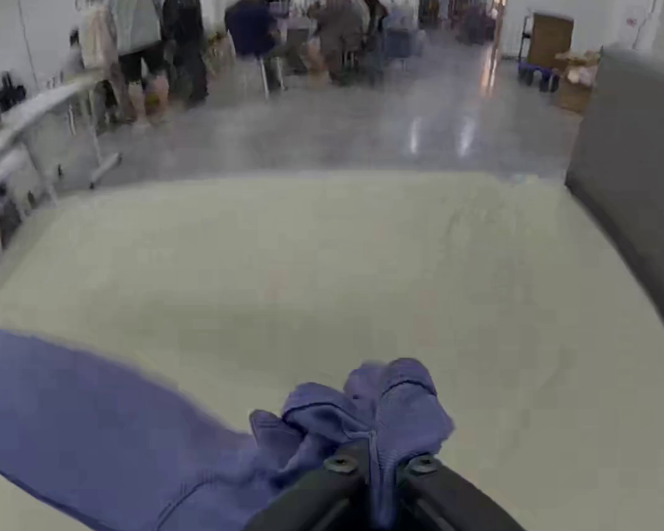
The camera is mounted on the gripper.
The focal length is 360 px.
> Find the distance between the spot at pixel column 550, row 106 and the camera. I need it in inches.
The camera sees the spot at pixel column 550, row 106 at a depth of 138.1 in.
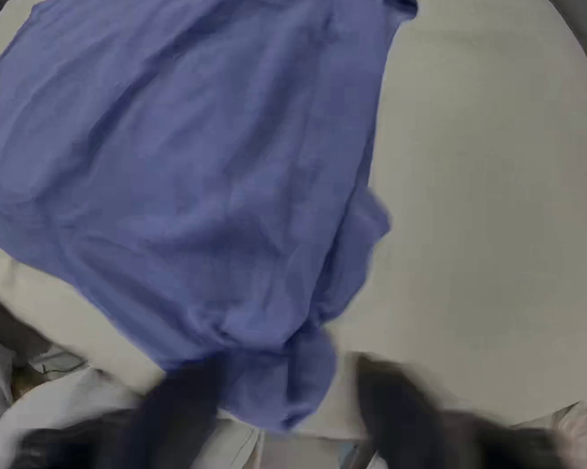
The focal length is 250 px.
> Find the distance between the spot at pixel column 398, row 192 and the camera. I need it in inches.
The camera sees the spot at pixel column 398, row 192 at a depth of 6.8 in.
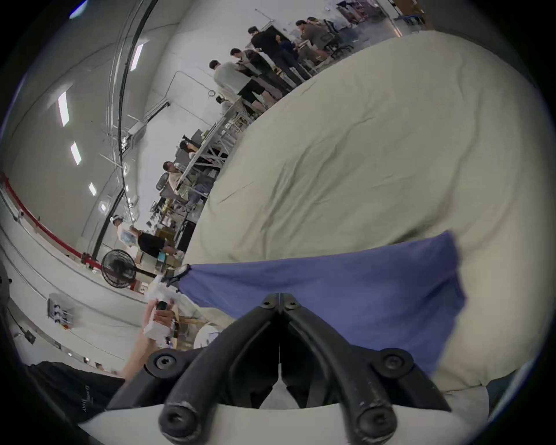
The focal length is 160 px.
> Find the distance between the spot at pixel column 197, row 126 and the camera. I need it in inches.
The camera sees the spot at pixel column 197, row 126 at a depth of 293.4 in.
